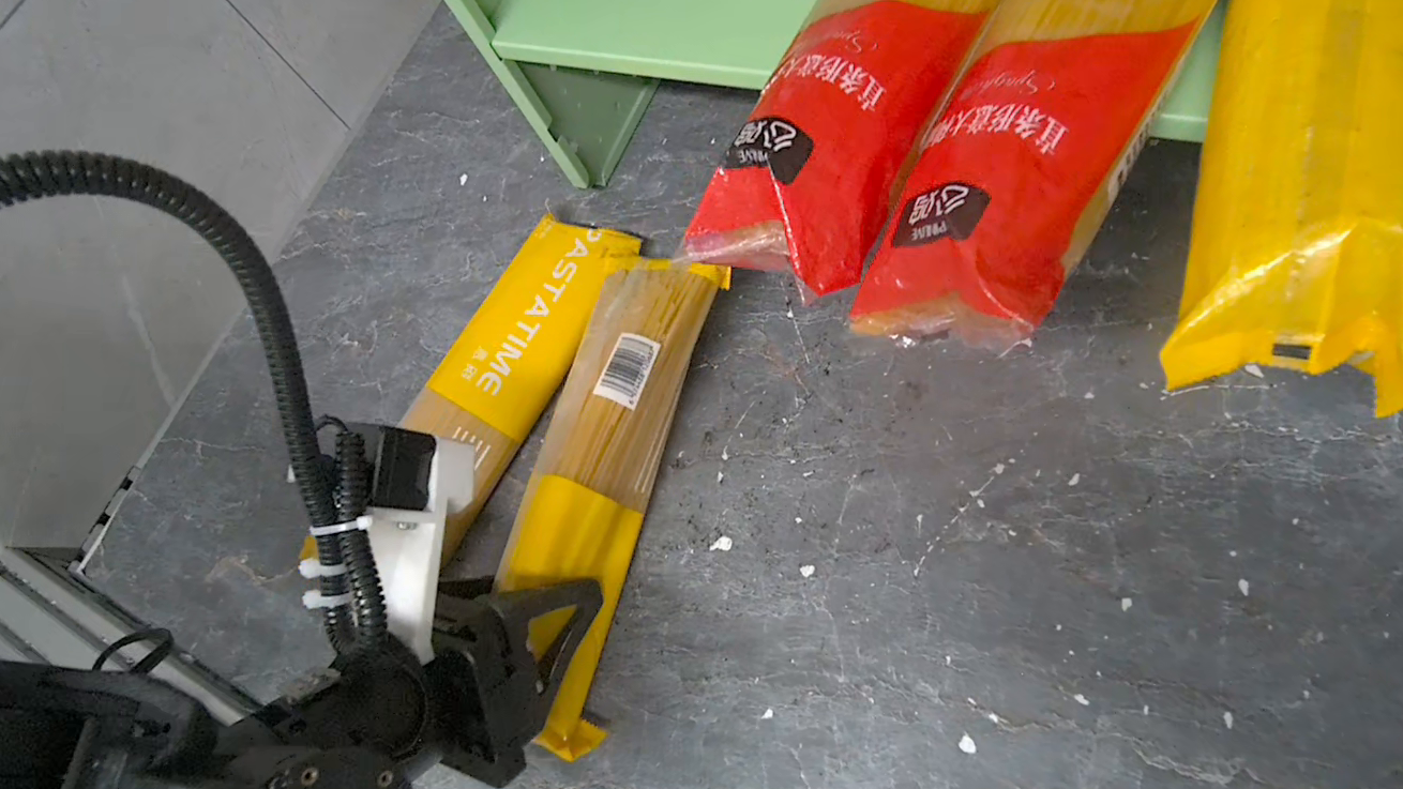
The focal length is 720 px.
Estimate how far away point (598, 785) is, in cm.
37.6
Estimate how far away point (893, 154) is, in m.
0.279
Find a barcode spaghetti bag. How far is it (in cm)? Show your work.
Location: (611, 429)
Opposite edges: (527, 484), (644, 515)
Size in pixels = sqrt((644 - 527)^2 + (515 - 484)^2) = 121 px
True size ≈ 6.7 cm
Depth = focal length * true size / size in pixels = 720 * 6.7 / 121 = 39.9 cm
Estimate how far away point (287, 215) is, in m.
0.658
